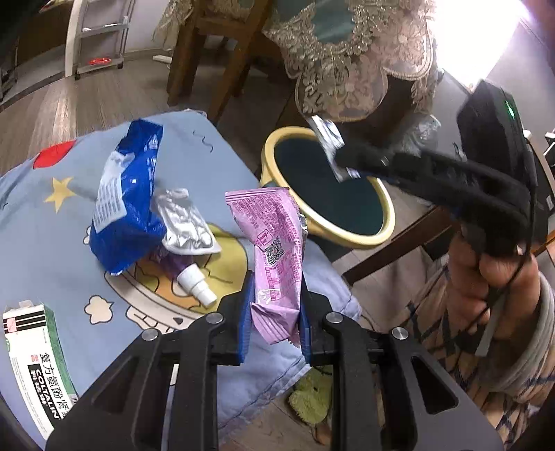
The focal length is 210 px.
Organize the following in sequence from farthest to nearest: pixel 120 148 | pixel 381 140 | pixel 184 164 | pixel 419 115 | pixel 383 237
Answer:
pixel 381 140, pixel 419 115, pixel 383 237, pixel 184 164, pixel 120 148

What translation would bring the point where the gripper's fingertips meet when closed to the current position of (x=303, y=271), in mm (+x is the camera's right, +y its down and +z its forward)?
(34, 17, 115)

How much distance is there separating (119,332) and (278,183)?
24.4cm

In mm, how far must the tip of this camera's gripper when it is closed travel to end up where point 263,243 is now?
26

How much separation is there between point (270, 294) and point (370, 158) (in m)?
0.109

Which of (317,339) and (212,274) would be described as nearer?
(317,339)

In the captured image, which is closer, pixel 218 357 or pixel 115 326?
pixel 218 357

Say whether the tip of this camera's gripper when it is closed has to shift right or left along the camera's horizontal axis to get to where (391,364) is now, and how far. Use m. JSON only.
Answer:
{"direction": "right", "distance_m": 0.041}

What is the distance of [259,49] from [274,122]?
509 millimetres

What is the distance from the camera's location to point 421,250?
0.860 metres

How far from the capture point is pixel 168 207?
18.4 cm

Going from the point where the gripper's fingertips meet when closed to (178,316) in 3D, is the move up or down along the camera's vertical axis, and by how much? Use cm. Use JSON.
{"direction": "down", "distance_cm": 4.6}

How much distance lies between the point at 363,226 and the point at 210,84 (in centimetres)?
111.2

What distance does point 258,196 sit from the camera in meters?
0.144

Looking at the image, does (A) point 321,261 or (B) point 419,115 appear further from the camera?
(B) point 419,115

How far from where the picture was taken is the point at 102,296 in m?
0.143

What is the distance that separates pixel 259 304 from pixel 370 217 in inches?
14.16

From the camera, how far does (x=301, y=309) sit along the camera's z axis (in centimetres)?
9.0

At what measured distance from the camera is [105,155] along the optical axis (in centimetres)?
21.5

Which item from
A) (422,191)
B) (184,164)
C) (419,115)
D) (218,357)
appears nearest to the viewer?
(218,357)

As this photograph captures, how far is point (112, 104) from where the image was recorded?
1.971ft

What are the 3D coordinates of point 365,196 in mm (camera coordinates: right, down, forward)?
(191, -66, 422)

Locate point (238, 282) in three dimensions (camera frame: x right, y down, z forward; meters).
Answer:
(-0.037, 0.056, 0.211)

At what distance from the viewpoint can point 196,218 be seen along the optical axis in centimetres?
21.0

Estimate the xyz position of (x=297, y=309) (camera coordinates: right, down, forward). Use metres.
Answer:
(0.011, 0.040, 0.099)

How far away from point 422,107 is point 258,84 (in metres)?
1.148

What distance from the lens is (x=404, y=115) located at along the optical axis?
3.632 ft
